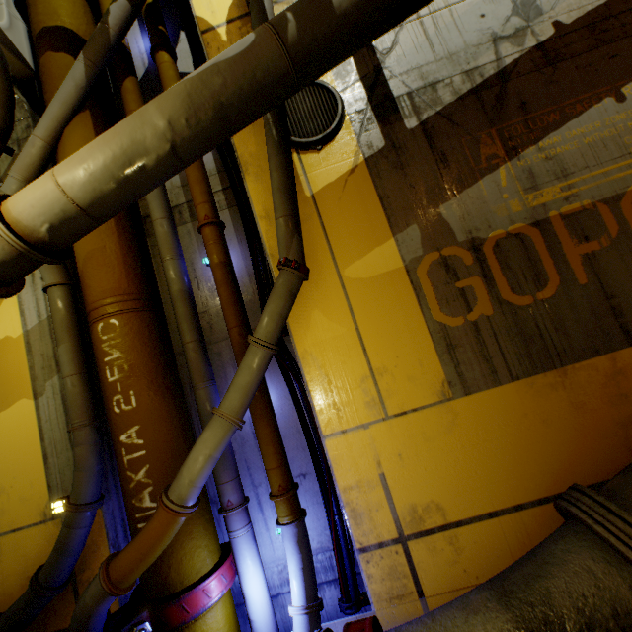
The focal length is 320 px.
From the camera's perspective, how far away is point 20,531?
3.35 m

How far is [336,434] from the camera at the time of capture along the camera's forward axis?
3102 mm

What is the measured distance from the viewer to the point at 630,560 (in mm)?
1662

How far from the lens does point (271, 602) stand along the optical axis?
3.12 metres

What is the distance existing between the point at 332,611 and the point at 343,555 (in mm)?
591

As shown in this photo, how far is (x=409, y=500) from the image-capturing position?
9.68ft

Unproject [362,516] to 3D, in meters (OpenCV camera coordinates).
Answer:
(0.44, 1.89, 2.98)

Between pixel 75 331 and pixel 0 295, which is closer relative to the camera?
pixel 0 295

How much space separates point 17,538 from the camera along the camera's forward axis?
334 centimetres

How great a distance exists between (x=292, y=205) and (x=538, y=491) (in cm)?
345

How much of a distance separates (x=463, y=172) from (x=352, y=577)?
435 cm

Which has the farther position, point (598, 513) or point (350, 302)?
point (350, 302)

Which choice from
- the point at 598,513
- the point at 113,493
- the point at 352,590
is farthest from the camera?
the point at 113,493

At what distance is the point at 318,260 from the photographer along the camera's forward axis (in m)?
3.35

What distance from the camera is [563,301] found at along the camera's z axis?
3020 mm

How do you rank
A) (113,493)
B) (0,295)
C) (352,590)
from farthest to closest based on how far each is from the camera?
(113,493), (352,590), (0,295)

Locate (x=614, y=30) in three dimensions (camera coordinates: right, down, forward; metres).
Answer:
(3.12, -2.99, 3.30)

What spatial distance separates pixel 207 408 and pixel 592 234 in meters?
4.22

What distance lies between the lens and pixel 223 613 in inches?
119

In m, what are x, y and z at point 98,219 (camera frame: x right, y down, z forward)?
(-1.81, -0.80, 2.63)

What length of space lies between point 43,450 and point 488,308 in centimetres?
490

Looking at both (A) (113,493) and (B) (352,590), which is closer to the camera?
(B) (352,590)

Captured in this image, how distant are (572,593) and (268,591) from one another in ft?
8.61
